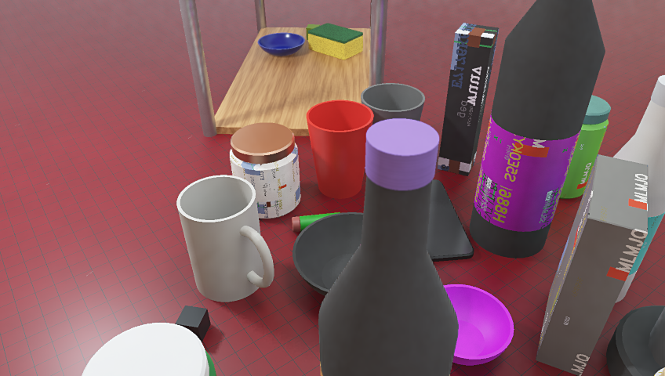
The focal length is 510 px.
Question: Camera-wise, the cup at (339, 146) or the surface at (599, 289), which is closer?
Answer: The surface at (599, 289).

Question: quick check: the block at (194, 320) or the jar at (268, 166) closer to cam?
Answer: The block.

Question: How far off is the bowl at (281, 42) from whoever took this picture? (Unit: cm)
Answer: 107.7 centimetres.

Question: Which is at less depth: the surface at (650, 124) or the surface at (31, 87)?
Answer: The surface at (650, 124).

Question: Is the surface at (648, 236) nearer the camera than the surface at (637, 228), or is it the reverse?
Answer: The surface at (637, 228).

